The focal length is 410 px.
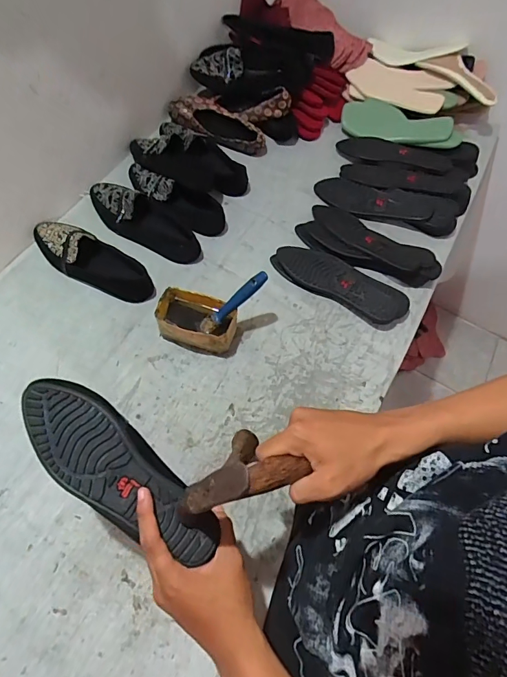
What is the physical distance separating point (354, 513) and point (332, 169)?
0.734 m

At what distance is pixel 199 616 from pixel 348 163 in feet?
2.847

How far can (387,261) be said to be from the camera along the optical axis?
0.758m

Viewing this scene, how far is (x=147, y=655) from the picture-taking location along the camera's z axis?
521 mm

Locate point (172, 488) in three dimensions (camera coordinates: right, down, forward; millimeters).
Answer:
(-82, 149, 426)

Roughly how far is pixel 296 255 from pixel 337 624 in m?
0.591

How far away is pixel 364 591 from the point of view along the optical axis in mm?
327

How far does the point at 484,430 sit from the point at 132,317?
54.5cm

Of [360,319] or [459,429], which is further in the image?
[360,319]

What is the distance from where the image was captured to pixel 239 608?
0.396 metres

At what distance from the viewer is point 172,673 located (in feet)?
1.689

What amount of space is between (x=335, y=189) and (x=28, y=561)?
826 millimetres

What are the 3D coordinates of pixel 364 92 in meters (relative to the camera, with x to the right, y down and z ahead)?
(0.272, -0.605, 0.980)

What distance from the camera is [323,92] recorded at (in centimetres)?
95.0

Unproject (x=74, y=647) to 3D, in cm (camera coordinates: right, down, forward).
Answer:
(-21.7, 37.0, 52.0)

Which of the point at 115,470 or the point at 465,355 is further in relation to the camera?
the point at 465,355

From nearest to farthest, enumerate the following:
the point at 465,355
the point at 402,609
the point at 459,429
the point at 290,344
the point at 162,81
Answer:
the point at 402,609, the point at 459,429, the point at 290,344, the point at 162,81, the point at 465,355

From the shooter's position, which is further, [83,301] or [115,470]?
[83,301]

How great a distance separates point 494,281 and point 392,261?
0.965 meters

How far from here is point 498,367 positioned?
1.665m

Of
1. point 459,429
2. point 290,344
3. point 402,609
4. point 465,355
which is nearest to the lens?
point 402,609

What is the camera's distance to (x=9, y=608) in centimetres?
53.0

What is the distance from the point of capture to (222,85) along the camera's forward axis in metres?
0.895
